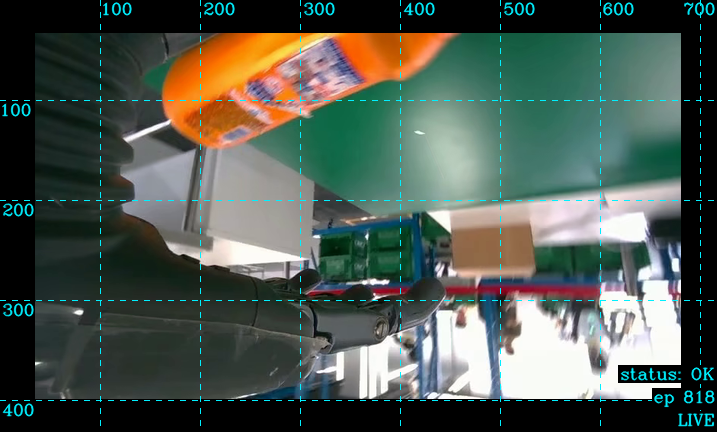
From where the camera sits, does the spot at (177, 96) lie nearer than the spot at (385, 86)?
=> Yes.
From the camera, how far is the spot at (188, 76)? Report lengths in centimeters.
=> 25.8
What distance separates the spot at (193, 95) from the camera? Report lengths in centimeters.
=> 26.6
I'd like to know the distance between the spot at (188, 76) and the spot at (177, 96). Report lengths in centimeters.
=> 2.3
